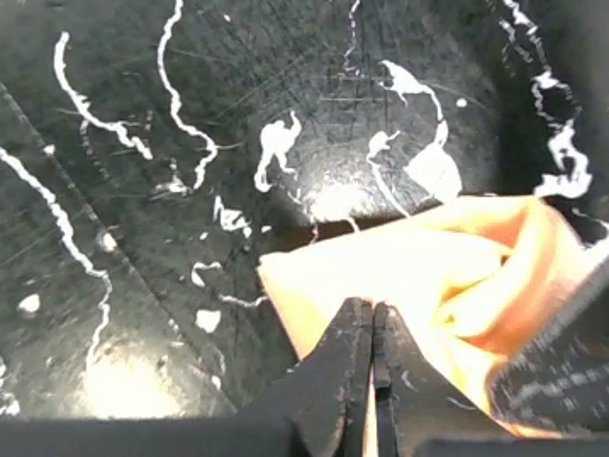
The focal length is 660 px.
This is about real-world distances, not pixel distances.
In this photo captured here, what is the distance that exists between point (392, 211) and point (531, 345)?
0.194 feet

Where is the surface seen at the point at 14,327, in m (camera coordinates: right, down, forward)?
(-0.080, 0.028, 0.195)

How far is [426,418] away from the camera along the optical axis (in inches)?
3.17

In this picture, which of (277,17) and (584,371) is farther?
(277,17)

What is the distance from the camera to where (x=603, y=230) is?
202mm

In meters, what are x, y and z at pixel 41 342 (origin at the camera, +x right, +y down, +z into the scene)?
(-0.073, 0.032, 0.195)

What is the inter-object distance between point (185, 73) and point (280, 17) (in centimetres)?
3.1

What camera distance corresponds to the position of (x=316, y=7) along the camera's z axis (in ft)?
0.633

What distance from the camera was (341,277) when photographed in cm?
18.6

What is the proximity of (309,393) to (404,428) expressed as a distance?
0.061 ft

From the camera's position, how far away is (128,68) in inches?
7.54

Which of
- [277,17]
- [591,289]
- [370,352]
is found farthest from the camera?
[277,17]

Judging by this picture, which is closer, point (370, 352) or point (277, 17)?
point (370, 352)

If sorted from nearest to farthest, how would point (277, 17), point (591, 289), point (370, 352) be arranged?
1. point (370, 352)
2. point (591, 289)
3. point (277, 17)

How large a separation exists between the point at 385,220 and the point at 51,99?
0.326ft

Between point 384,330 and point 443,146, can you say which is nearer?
point 384,330

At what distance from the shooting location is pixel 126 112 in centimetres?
19.2

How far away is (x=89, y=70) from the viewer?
0.191 m

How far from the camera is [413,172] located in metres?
0.197

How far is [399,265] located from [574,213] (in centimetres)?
6.2

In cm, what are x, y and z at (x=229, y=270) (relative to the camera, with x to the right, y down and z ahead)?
(-2.1, 1.2, 19.7)

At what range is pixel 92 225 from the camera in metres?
0.194
